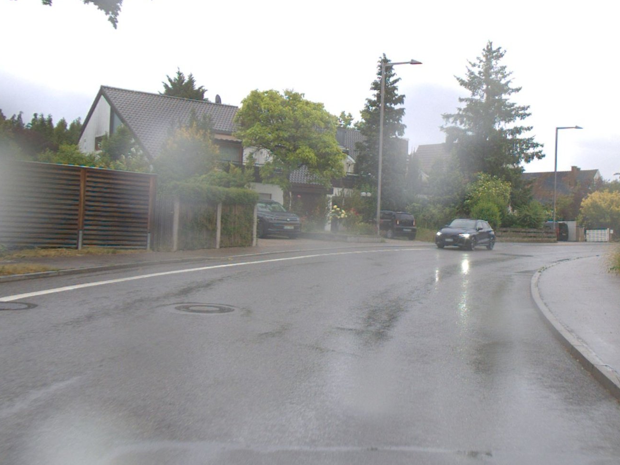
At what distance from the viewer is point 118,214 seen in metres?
21.1

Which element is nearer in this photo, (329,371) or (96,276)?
(329,371)

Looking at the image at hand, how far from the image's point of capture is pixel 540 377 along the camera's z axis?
725 cm

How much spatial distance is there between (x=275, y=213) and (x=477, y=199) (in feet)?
72.2

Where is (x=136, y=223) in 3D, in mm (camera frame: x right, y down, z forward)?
(-4756, -248, 21435)

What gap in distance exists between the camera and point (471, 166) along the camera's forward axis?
60881mm

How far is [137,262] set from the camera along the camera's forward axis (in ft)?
59.5

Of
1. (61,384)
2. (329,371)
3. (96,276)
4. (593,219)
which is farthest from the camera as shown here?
(593,219)

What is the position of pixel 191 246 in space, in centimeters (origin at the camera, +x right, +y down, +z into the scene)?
(-362, 40, 2391)

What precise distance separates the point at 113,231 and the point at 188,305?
34.0ft

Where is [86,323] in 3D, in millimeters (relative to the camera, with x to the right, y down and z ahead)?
(-2657, 1032, 9388)

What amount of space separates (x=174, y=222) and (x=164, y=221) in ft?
1.46

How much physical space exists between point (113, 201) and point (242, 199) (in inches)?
250

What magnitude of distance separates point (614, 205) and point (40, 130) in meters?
47.4

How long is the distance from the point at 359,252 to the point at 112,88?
2345 centimetres

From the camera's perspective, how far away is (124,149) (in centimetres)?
3553

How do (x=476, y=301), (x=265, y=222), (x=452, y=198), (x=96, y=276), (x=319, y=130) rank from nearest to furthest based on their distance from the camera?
(x=476, y=301), (x=96, y=276), (x=265, y=222), (x=319, y=130), (x=452, y=198)

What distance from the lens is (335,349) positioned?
8317 millimetres

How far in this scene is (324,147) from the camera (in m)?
38.0

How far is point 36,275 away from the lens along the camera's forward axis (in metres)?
14.6

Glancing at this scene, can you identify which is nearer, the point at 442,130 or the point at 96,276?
the point at 96,276

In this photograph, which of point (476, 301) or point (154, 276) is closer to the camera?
point (476, 301)

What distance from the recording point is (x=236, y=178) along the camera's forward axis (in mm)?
28080
